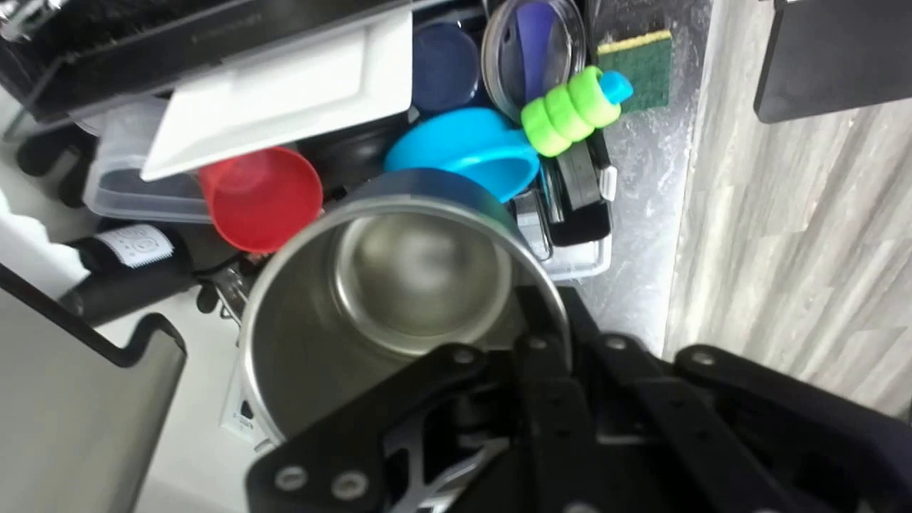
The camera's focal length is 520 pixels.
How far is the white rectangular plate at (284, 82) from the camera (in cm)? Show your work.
Real size ≈ 18.5 cm
Opposite edges: (150, 147), (412, 56)
Apparent size = √((412 − 150)² + (147 − 56)²) = 277 px
Depth = focal length × real size ÷ apparent size = 520 × 18.5 ÷ 277 = 34.7 cm
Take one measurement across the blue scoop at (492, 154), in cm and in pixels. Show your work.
Real size ≈ 10.0 cm
Opposite edges: (408, 131), (539, 168)
Apparent size = √((539 − 408)² + (168 − 131)²) = 136 px
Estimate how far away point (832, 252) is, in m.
2.17
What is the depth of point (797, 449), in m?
0.10
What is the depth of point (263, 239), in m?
0.38
